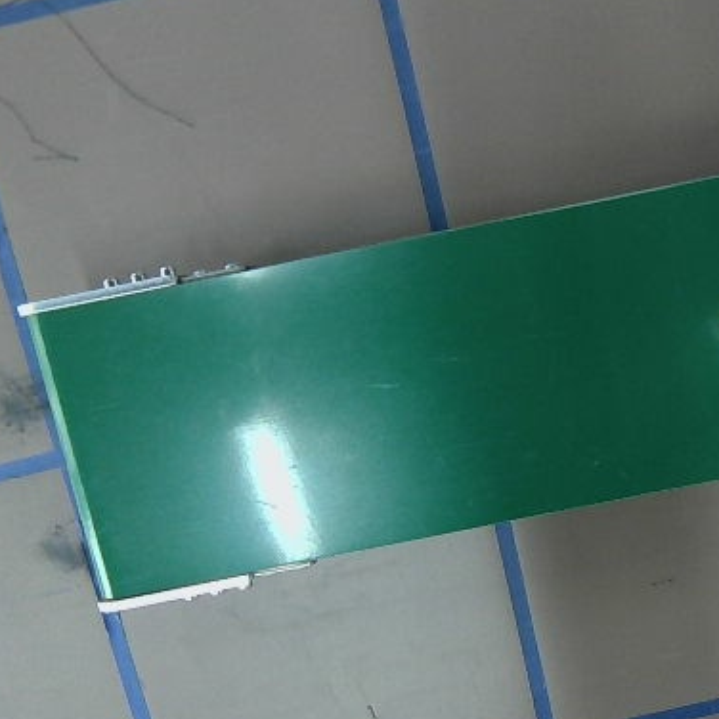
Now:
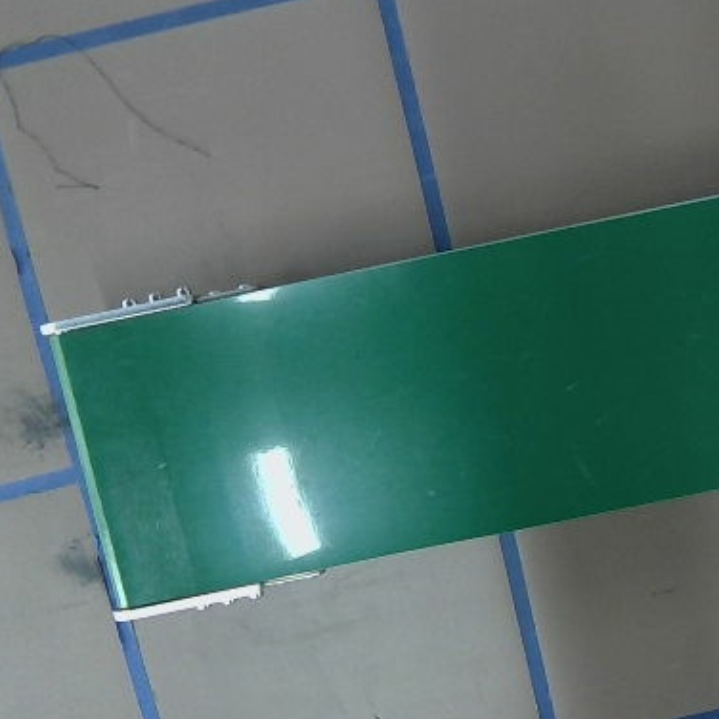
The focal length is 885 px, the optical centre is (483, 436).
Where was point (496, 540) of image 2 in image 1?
[491, 529]
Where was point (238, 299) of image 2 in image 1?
[224, 279]
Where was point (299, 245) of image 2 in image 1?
[288, 222]
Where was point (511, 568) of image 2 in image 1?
[507, 557]
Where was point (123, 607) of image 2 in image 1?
[109, 597]
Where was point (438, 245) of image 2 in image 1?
[434, 224]
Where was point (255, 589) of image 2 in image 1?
[244, 580]
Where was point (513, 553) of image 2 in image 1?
[509, 542]
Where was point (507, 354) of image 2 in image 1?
[506, 339]
